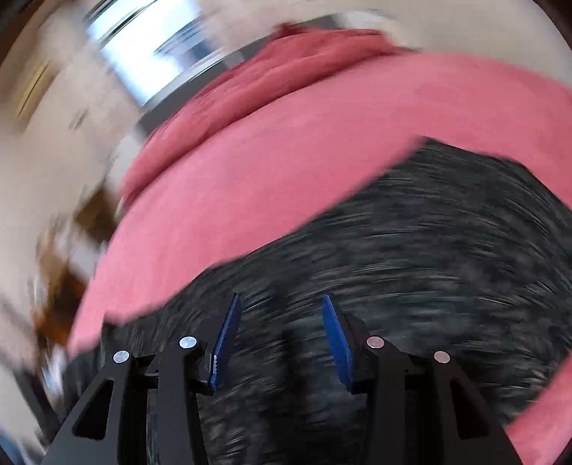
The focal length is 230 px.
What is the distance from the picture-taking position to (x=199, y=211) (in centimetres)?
42.5

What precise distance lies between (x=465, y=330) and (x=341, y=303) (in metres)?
0.094

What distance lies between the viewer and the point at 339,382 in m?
0.124

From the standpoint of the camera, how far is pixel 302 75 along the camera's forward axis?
2.845ft

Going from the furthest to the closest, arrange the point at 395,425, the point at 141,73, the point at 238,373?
the point at 141,73 → the point at 238,373 → the point at 395,425

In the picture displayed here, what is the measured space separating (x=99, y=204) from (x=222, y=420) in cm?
231.4

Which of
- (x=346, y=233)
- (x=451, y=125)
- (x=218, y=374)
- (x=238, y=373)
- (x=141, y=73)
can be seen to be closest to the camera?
(x=218, y=374)

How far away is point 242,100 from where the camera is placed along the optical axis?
0.895 m

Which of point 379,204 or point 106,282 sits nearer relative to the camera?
point 379,204

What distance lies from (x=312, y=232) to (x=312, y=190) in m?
0.094

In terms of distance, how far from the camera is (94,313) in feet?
1.304

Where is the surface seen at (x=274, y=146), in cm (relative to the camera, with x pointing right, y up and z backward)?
(-2.4, 18.6, -47.6)

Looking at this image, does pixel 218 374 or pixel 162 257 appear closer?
pixel 218 374

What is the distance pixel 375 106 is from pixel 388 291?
0.413 meters

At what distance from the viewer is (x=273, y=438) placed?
0.111 meters

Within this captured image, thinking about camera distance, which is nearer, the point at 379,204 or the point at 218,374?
the point at 218,374

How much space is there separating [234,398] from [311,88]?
3.235ft

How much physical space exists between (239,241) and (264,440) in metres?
0.227

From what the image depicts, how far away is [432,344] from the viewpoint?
111 mm

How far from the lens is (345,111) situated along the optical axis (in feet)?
1.473

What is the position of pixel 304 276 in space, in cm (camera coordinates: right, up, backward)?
(1.5, -3.7, -19.3)

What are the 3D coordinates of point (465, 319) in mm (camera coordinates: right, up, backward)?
(117, -55, -108)

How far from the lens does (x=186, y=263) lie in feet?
1.044
